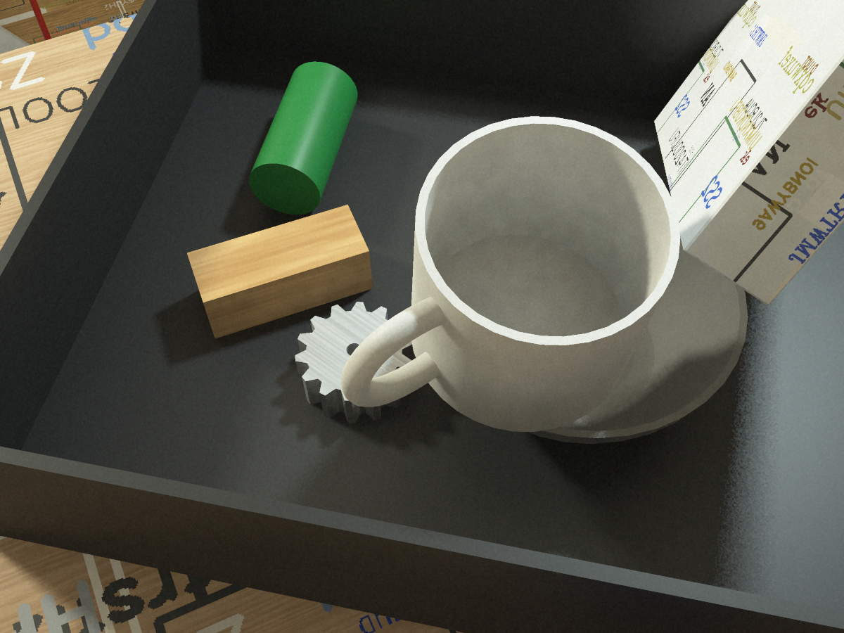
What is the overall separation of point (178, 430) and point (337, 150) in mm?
160

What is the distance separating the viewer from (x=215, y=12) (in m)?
0.56

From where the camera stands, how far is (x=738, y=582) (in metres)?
0.40

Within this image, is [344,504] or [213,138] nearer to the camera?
[344,504]

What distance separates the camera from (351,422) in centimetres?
44.2

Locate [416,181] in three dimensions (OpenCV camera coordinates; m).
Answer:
(-0.003, -0.067, 0.522)

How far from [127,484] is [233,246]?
0.15m

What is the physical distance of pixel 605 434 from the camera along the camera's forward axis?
1.274 ft

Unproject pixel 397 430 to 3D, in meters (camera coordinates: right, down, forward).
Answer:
(-0.010, 0.048, 0.441)

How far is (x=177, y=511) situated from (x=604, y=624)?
0.493 ft

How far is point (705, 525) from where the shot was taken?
413 millimetres

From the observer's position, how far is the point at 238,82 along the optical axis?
56.7 centimetres

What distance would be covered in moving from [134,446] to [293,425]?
0.07 metres

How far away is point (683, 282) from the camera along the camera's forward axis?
1.493ft

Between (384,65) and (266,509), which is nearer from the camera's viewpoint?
(266,509)

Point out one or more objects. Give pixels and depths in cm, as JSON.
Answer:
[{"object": "mug", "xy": [527, 266], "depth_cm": 41.5}, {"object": "cylinder", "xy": [304, 138], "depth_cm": 49.4}]

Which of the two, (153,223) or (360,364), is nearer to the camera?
(360,364)

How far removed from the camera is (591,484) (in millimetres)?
424
